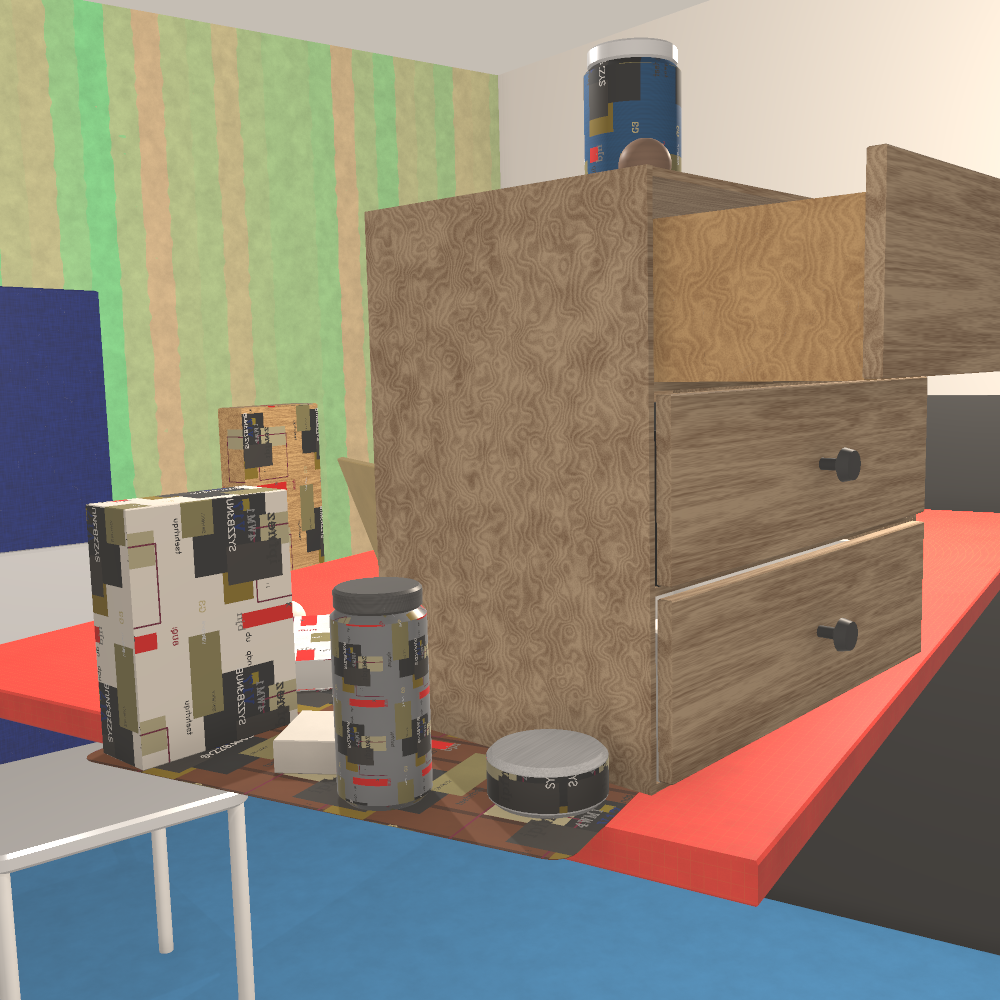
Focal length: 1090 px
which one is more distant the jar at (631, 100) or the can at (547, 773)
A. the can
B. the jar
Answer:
B
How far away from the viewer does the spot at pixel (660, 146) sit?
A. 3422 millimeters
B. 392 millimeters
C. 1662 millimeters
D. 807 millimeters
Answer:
D
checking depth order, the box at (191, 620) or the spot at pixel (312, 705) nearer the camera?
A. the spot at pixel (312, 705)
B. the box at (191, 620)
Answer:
B
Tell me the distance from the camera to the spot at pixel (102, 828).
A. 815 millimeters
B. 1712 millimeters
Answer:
B
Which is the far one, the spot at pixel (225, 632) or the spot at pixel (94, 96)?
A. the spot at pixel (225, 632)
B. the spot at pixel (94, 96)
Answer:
B
